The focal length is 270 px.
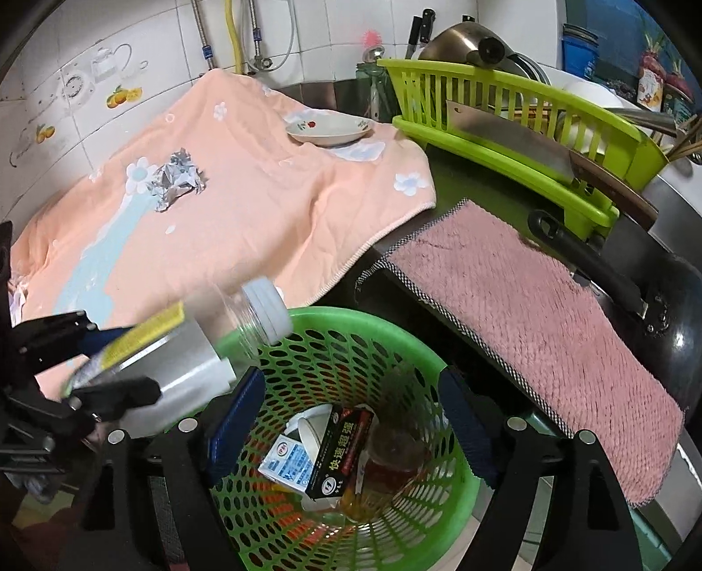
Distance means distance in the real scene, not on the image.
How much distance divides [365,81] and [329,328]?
2.057 ft

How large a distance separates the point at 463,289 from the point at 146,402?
243mm

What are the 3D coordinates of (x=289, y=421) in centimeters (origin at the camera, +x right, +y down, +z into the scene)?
(-8.6, 18.9, 34.1)

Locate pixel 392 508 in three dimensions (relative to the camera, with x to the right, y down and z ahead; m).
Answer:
(0.049, 0.260, 0.239)

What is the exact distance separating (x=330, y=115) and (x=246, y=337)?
0.595 meters

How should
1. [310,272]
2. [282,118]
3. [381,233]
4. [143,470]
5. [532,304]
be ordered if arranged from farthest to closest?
[282,118], [310,272], [381,233], [532,304], [143,470]

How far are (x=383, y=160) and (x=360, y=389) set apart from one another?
301 mm

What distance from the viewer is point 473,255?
248 mm

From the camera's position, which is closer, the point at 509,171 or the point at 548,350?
the point at 548,350

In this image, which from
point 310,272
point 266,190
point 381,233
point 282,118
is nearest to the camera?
point 381,233

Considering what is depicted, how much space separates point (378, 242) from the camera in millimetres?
275

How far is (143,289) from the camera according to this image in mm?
259

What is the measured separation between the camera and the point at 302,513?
0.287m

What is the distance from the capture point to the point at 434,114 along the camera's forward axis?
0.352 m

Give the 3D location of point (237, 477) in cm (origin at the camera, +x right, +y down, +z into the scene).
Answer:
(-13.3, 22.3, 24.1)

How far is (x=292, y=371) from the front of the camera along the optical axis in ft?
1.012

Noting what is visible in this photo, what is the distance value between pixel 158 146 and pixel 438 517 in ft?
2.677

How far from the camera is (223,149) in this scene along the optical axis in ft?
1.579

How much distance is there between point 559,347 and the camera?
0.566 feet

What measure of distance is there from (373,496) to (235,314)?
25.1cm

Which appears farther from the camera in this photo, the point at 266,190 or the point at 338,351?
the point at 266,190

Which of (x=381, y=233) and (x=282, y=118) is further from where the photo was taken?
(x=282, y=118)

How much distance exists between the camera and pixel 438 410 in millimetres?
217
